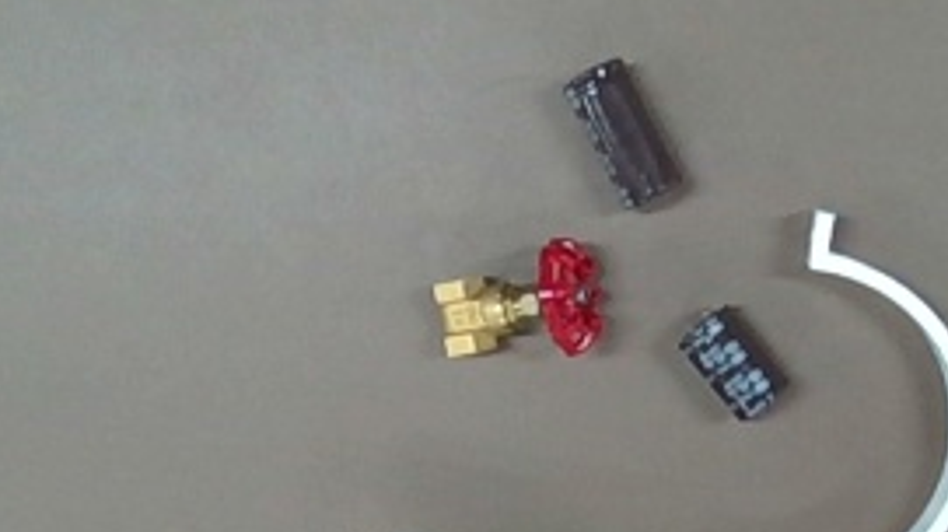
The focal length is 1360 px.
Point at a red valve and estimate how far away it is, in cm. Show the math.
Pixel: (568, 285)
Opposite edges: (562, 238), (578, 352)
Size in pixels = sqrt((578 - 562)**2 + (352 - 238)**2) = 115 px
Physical size ~ 5.0 cm
Depth = focal length * physical size / size in pixels = 1360 * 5.0 / 115 = 59.1 cm
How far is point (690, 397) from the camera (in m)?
0.63
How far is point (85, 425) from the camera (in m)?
0.65
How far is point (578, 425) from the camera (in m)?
0.64
